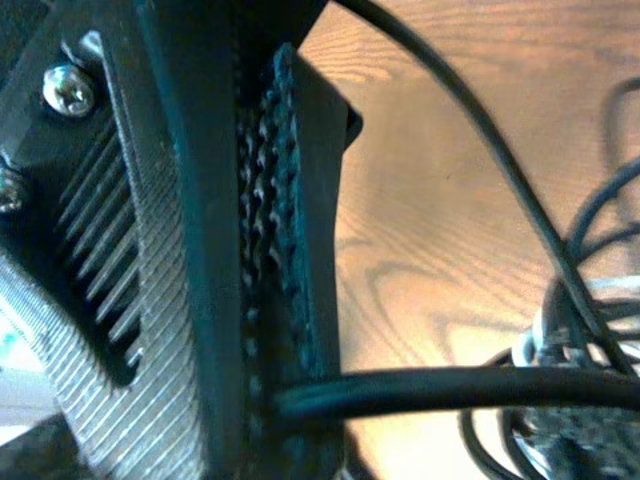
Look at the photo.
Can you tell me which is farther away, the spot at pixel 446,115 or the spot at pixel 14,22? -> The spot at pixel 446,115.
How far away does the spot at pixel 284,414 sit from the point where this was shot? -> Approximately 45 millimetres.
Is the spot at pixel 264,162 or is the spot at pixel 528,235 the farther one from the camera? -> The spot at pixel 528,235.
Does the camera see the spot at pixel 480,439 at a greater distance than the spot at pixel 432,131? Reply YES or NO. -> NO.
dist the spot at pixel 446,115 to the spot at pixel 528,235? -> Approximately 154 millimetres.
